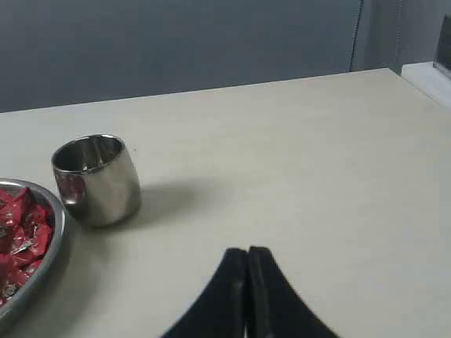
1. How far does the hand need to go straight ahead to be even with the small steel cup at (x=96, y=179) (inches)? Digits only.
9.1
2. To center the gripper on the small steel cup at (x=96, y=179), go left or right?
left
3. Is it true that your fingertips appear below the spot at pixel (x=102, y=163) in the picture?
yes
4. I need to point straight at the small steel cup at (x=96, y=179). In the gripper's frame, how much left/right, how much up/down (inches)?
left by 5.4; down by 2.3
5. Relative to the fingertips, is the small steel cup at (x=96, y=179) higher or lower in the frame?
higher
